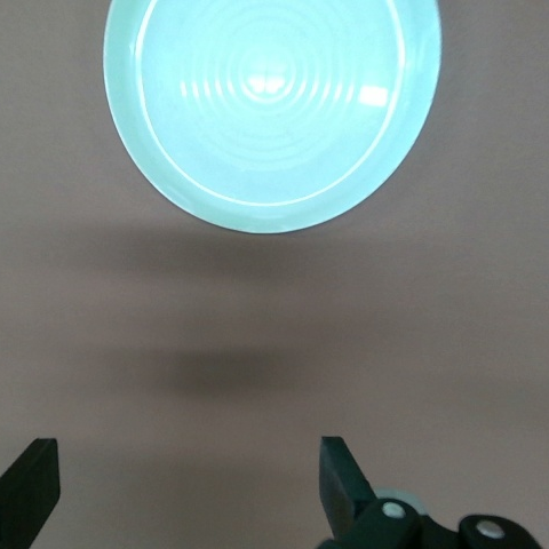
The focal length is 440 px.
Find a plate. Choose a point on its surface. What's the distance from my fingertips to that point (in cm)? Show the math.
Where the fingertips would meet: pixel (189, 447), depth ≈ 16.4 cm
Plate: pixel (265, 113), depth ≈ 26.5 cm
Ahead = object depth - fingertip depth = 26.5 - 16.4 = 10.1 cm
Right of the fingertips ≈ 3.9 cm
Down from the fingertips ≈ -16.2 cm
Straight-line distance = √(ahead² + right² + down²) = √(10.1² + 3.9² + (-16.2)²) = 19.5 cm
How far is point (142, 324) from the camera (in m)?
0.305
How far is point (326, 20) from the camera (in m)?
0.249
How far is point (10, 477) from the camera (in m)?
0.123
